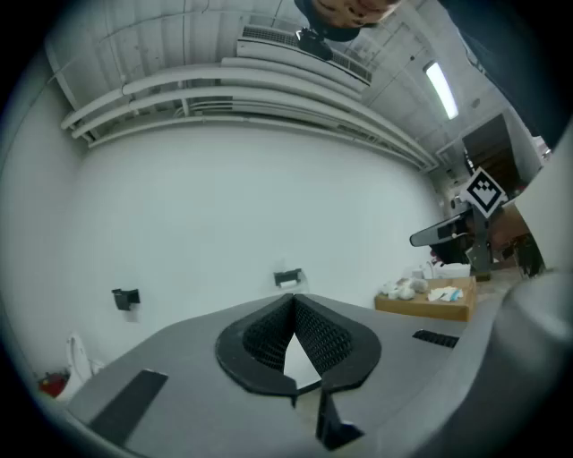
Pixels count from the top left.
- depth order the spot at (346, 165) vs the spot at (245, 223) - farther: the spot at (346, 165)
- the spot at (348, 280) camera depth: 0.933m
- proximity winner the spot at (352, 119) vs the spot at (389, 193): the spot at (352, 119)
- viewer distance to the spot at (317, 192): 0.959m
- the spot at (310, 239) camera depth: 0.878m
- straight-line distance the spot at (317, 192) to the spot at (310, 239): 0.350m
- distance from the spot at (352, 119) to the spot at (348, 280): 1.281m
